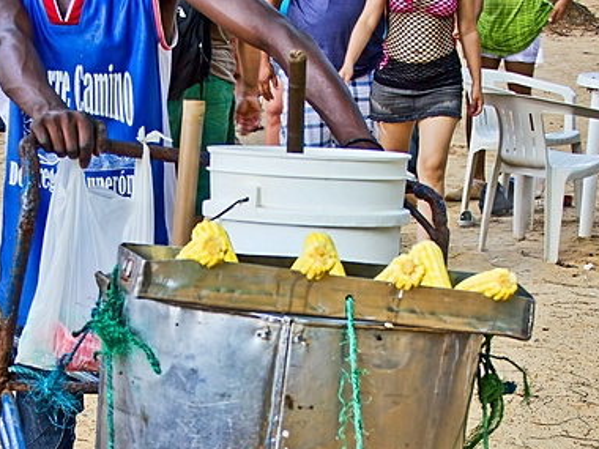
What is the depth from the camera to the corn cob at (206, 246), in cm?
204.3
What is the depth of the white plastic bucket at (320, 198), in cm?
220.7
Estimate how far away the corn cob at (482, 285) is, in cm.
207.2
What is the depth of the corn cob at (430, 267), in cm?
211.3
